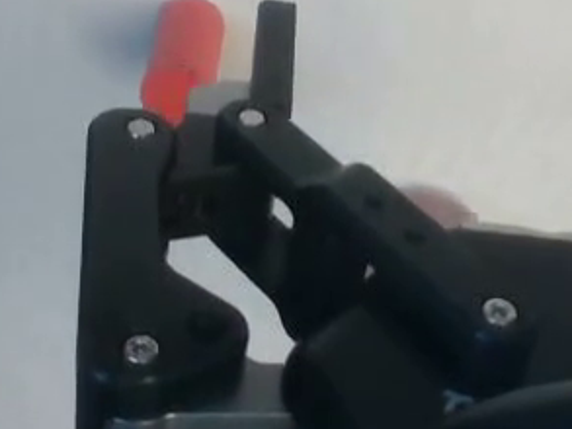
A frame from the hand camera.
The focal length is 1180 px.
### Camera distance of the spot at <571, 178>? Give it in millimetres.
562 mm.

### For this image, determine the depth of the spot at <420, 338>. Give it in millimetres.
141 mm.

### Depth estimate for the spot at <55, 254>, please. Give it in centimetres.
61.4 cm.

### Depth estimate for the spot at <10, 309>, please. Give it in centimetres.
64.1 cm.

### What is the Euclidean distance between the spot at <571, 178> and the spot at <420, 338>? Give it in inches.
17.3 in.

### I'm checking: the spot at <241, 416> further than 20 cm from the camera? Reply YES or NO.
NO.

